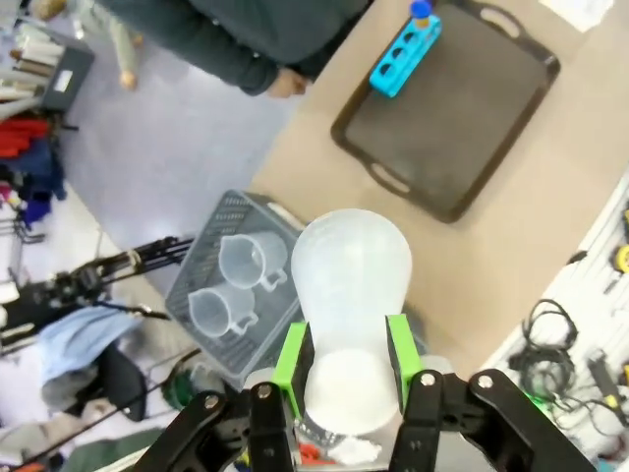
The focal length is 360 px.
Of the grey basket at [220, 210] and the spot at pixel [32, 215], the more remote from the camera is the spot at pixel [32, 215].
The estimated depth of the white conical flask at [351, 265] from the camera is 0.2 m.
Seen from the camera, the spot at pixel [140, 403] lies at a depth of 1.6 m.
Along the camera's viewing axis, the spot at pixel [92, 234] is 2.2 m out.
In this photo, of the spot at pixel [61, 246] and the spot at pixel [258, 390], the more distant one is the spot at pixel [61, 246].
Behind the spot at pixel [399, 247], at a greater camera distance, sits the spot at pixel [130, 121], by 1.7 m.
